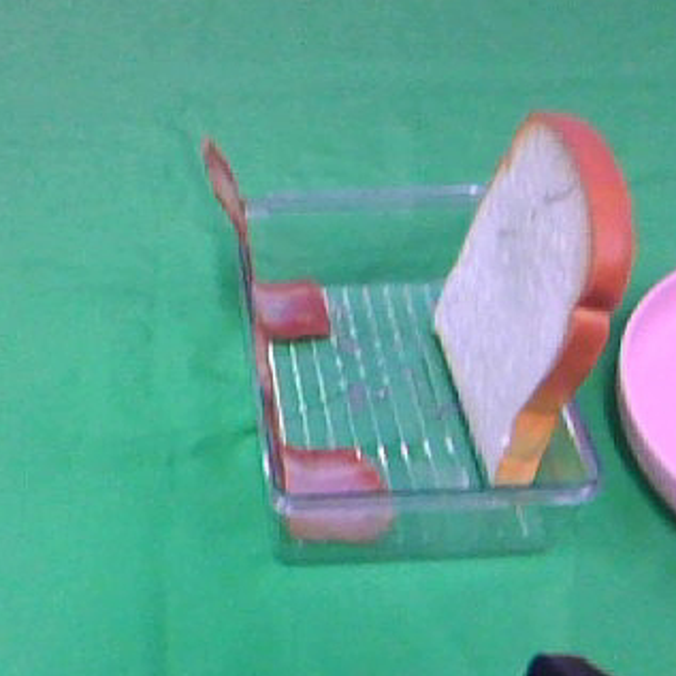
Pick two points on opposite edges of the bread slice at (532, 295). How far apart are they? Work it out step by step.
Physical span ≈ 14.0 cm
Opposite edges: (471, 434), (601, 140)
Span in pixels = √((601 - 471)² + (434 - 140)²) = 321 px
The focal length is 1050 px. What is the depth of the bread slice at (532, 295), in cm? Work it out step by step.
Distance from the camera = focal length × physical span / span in pixels = 1050 × 14.0 / 321 = 45.8 cm
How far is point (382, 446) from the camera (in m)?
0.488
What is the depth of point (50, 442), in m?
0.486
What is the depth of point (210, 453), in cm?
48.4
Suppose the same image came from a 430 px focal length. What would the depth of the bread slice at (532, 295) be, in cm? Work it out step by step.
Distance from the camera = focal length × physical span / span in pixels = 430 × 14.0 / 321 = 18.8 cm
